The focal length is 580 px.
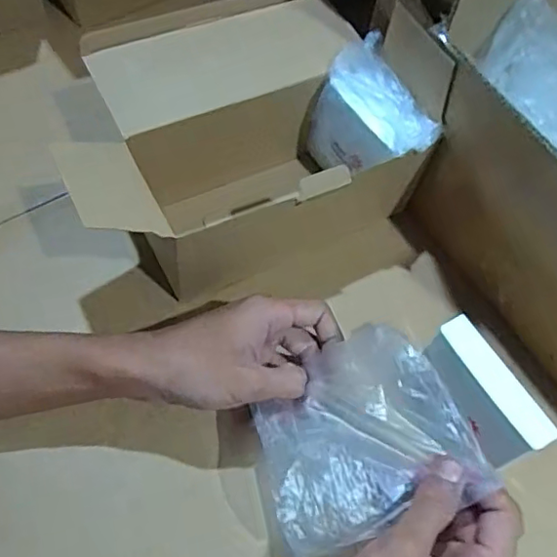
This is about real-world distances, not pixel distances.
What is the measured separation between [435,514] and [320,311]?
141mm

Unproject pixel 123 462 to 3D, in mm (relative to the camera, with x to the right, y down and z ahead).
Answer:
(-103, 122, 385)

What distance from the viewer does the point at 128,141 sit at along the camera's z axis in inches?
15.27

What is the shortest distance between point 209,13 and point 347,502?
37.2 cm

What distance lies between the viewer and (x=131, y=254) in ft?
1.501

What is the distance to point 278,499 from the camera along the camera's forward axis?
1.074ft

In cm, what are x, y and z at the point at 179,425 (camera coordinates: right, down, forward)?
(-6.8, 10.1, 39.9)

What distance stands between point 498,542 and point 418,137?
261 mm

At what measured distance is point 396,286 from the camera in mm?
480

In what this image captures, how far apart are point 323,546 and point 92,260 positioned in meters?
0.268

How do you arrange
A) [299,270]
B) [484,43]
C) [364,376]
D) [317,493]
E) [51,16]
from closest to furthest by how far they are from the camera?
1. [317,493]
2. [364,376]
3. [484,43]
4. [299,270]
5. [51,16]

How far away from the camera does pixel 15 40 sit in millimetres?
558

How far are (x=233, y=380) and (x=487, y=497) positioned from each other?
0.507 feet

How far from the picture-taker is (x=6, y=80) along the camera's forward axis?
0.529 metres

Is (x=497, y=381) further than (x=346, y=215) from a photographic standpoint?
No

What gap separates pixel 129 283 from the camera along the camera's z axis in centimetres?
43.9

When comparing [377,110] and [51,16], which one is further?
[51,16]

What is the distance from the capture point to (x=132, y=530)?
0.365 metres

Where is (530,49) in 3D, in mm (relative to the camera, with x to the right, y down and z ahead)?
(183, -167, 420)

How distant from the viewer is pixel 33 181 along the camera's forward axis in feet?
1.596

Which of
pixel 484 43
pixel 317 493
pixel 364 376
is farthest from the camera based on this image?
pixel 484 43

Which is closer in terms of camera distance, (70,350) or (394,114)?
(70,350)

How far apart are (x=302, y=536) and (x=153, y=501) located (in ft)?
0.352
